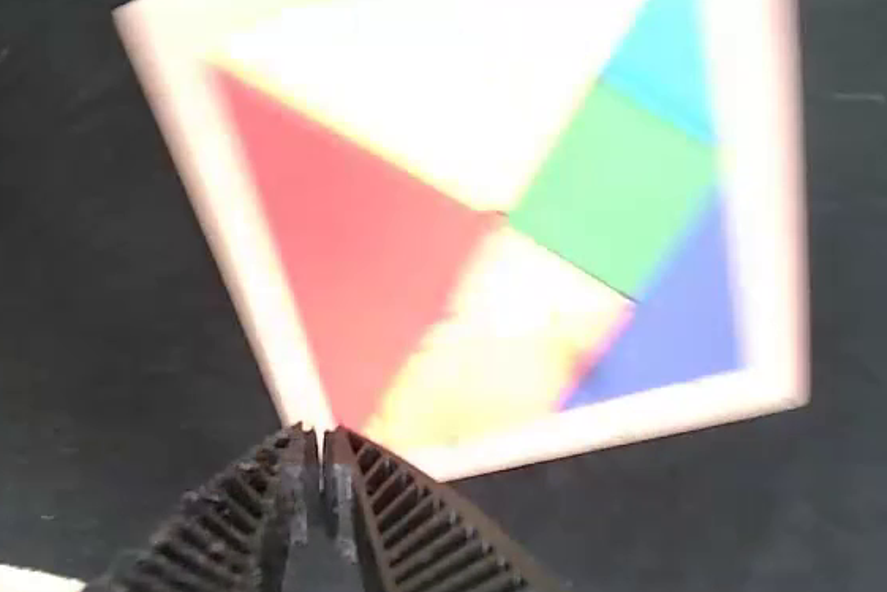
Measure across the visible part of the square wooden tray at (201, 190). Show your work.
Physical span ≈ 14.0 cm
Edges: (204, 231), (803, 231)
Apparent span = 803 − 204 = 599 px
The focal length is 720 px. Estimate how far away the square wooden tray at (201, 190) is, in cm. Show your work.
Distance from the camera = focal length × physical span / apparent span = 720 × 14.0 / 599 = 16.8 cm
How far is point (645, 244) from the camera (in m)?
0.169
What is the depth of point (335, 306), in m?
0.174
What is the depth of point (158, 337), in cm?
17.7
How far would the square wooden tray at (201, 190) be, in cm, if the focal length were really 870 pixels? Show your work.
Distance from the camera = focal length × physical span / apparent span = 870 × 14.0 / 599 = 20.3 cm
